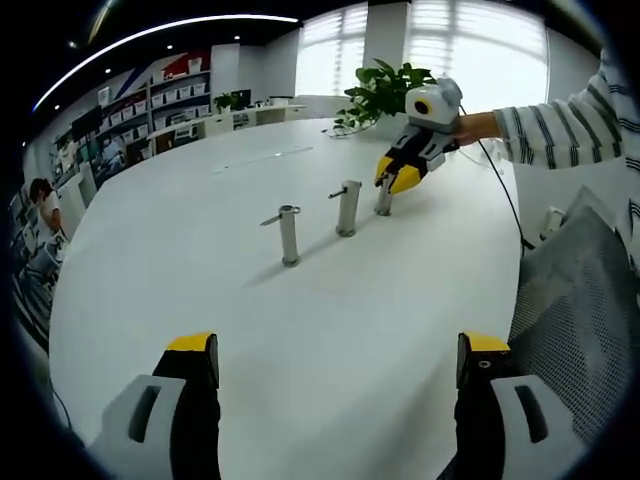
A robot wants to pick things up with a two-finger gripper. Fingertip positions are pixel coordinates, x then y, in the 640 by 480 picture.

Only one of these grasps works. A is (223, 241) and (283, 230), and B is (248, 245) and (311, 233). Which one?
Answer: B

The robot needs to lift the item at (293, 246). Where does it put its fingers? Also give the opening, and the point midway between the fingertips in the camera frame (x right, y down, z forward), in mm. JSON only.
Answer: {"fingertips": [[263, 229], [309, 249]], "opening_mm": 55, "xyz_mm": [-46, -5, 196]}

